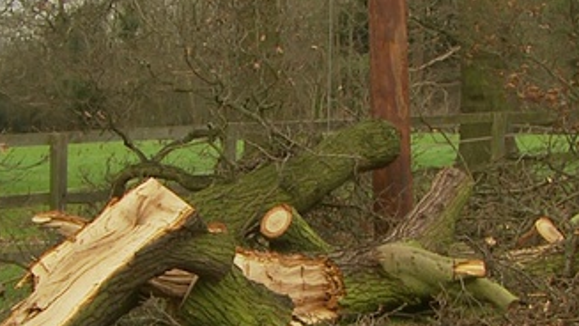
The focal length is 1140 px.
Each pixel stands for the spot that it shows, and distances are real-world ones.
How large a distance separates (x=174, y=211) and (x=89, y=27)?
29.8ft

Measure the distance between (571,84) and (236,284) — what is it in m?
7.79

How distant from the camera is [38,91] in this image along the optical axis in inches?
616

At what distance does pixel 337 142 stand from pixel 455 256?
1.52m

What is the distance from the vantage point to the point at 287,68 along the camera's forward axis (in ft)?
45.6

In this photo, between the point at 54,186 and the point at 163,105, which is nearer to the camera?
the point at 54,186

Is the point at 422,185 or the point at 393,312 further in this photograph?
the point at 422,185

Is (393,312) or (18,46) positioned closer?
(393,312)

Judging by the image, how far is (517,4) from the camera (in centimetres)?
1639

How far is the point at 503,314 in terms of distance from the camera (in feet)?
27.1

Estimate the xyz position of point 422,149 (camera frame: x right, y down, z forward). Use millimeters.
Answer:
(1890, -187, 16406)

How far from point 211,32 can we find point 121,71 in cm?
261

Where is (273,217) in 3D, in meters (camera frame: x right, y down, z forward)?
(-0.13, 0.42, 8.96)

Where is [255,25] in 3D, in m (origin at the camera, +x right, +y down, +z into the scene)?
(-0.39, -1.59, 13.32)

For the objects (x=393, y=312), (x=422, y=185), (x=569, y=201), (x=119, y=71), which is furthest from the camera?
(x=119, y=71)

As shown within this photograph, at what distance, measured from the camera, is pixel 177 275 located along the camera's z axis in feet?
24.2

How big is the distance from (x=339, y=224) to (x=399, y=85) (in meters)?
1.41

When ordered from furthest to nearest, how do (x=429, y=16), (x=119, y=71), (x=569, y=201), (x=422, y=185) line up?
(x=429, y=16) > (x=119, y=71) > (x=422, y=185) > (x=569, y=201)

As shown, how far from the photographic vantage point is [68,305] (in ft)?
22.0

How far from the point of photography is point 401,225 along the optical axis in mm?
9416

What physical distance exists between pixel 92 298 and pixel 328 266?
206cm

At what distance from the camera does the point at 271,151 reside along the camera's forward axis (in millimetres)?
9951

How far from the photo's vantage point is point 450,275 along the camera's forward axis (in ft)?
26.9
